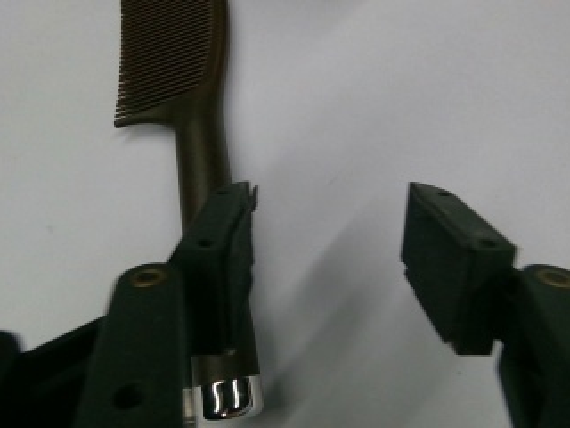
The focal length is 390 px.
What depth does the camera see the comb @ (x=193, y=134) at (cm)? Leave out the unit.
14.2
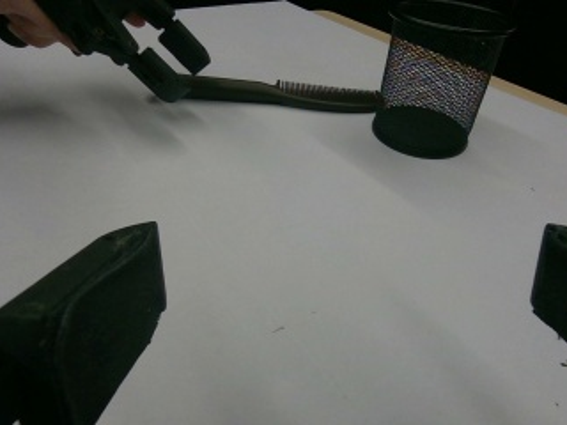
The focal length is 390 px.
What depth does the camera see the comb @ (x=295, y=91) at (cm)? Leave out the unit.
35.3
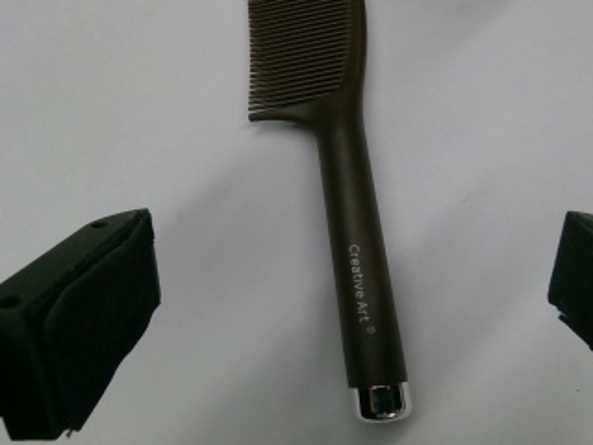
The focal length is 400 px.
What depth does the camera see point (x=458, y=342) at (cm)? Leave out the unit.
13.7
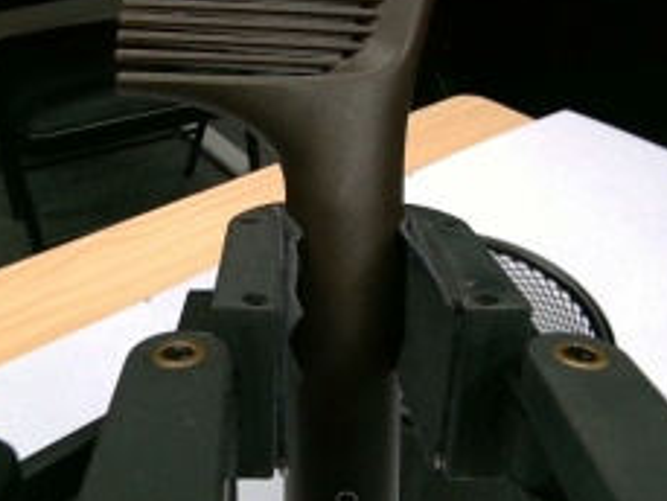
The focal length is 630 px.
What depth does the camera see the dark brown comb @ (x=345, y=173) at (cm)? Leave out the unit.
9.7
